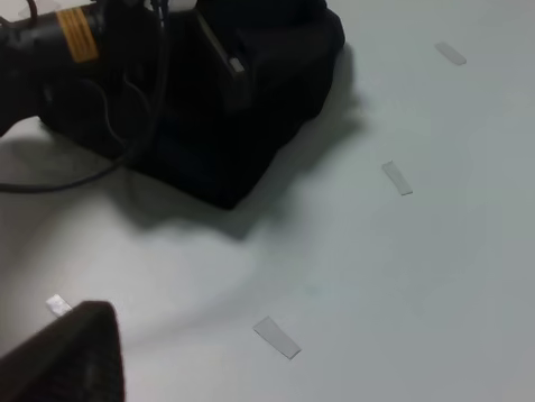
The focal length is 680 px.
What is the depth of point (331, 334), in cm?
39.4
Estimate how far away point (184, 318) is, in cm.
39.1
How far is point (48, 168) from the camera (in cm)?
44.8
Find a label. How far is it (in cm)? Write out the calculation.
Position in the image: (73, 21)
Opposite edges: (69, 10), (88, 61)
Span in pixels = √((88 − 69)² + (61 − 10)²) = 54 px
Real span ≈ 2.9 cm
Distance from the camera = focal length × real span / span in pixels = 680 × 2.9 / 54 = 36.5 cm
